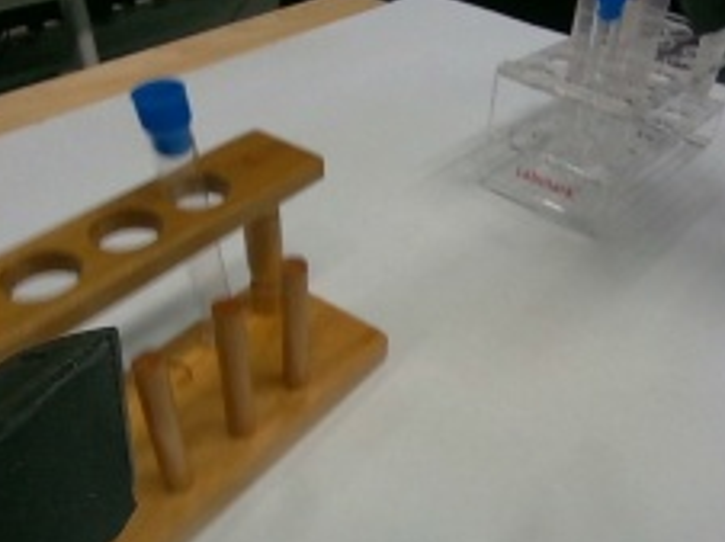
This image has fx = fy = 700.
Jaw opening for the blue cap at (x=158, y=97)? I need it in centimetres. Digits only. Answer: 1.5
